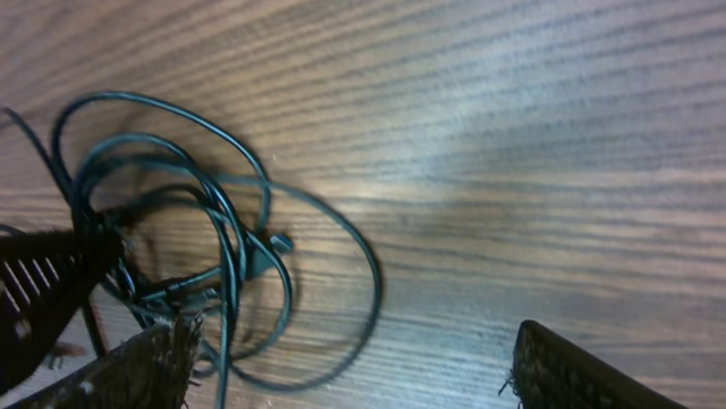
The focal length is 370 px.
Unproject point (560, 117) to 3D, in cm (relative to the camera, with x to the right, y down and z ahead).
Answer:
(8.7, -3.7, 15.9)

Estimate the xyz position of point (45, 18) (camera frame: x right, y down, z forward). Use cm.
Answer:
(-21.1, -12.3, 24.5)

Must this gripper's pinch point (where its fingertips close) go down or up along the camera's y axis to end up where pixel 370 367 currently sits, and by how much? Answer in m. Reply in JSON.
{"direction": "down", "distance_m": 0.054}

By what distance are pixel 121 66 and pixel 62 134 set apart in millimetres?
70

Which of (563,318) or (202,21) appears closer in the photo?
(563,318)

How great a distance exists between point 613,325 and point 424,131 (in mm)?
120

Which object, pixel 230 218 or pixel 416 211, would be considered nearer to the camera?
pixel 416 211

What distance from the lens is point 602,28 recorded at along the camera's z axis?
0.494 feet

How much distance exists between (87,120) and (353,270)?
0.671 feet

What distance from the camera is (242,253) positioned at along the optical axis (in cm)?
20.6

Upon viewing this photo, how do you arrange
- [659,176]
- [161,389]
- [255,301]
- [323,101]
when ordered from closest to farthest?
1. [161,389]
2. [659,176]
3. [323,101]
4. [255,301]

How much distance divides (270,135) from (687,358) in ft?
0.715

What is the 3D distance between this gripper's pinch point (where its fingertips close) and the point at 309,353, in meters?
0.128

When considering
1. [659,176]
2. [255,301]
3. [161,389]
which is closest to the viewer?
[161,389]

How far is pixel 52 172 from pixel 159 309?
0.415 ft

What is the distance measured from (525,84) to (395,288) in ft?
0.373

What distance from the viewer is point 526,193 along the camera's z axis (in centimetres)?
16.6

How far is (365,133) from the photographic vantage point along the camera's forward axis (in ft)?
0.609

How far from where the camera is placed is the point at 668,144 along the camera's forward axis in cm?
14.8

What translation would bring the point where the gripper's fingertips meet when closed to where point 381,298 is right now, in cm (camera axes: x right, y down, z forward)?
(1.1, 1.5, 9.7)

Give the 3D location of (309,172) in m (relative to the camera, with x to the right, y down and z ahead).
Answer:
(-0.027, -0.016, 0.197)

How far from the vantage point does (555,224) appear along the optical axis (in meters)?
0.163

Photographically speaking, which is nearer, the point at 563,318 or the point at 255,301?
the point at 563,318

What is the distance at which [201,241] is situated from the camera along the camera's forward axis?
224 mm

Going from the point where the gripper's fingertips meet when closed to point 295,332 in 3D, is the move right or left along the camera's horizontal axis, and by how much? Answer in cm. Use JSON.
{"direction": "left", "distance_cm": 3.7}

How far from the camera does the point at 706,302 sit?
0.149m

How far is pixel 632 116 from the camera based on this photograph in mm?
151
